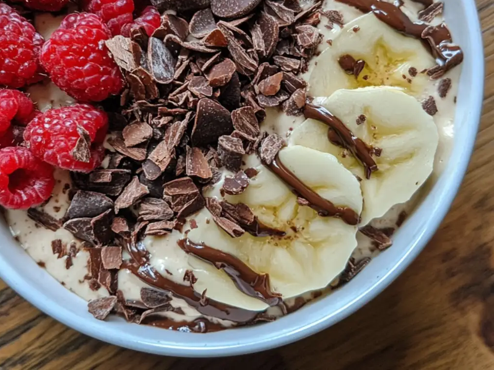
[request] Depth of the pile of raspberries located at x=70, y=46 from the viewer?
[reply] 22.0 cm
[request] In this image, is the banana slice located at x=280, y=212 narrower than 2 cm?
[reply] no
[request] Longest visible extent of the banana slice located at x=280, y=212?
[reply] 5.3 cm
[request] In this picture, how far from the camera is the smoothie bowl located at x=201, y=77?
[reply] 22.6 cm
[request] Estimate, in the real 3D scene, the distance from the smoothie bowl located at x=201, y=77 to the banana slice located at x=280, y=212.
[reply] 4.1 cm
